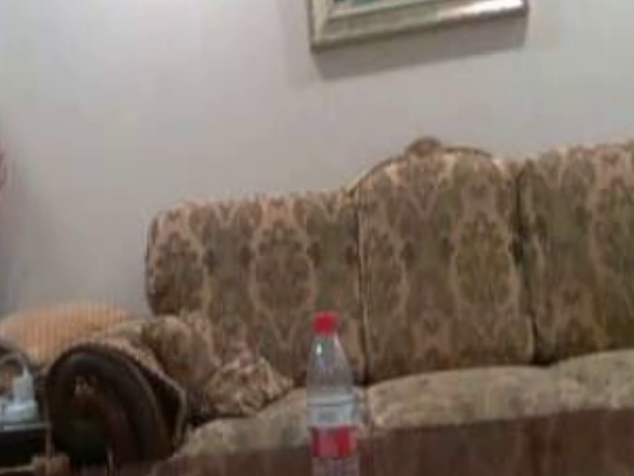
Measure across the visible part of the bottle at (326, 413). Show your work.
Actual size ≈ 6.7 cm
Opposite edges: (308, 415), (358, 412)
Size in the image = √((358 − 308)² + (415 − 412)²) = 50 px
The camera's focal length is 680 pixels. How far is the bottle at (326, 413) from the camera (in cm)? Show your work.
Distance = focal length × actual size / size in the image = 680 × 6.7 / 50 = 91.1 cm
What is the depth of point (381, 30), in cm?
248.0
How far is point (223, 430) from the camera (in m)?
1.739
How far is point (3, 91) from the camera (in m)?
2.709
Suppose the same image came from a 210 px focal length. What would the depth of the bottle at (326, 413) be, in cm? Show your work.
Distance = focal length × actual size / size in the image = 210 × 6.7 / 50 = 28.1 cm
